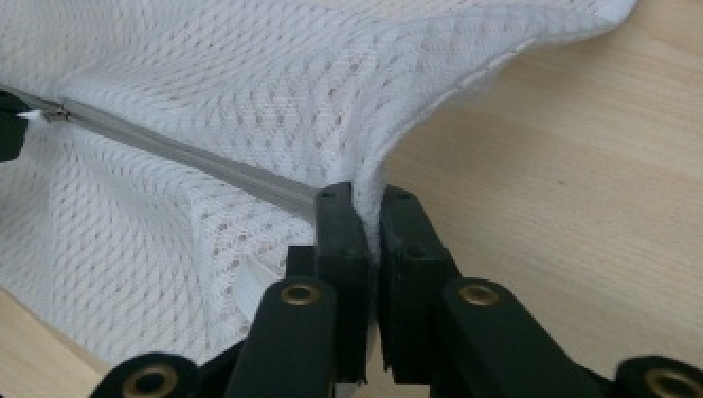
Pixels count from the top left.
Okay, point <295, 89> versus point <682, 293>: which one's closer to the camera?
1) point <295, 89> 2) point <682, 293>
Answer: 2)
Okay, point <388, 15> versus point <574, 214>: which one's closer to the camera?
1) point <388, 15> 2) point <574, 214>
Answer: 2)
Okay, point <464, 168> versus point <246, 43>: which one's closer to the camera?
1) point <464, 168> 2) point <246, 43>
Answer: 1)
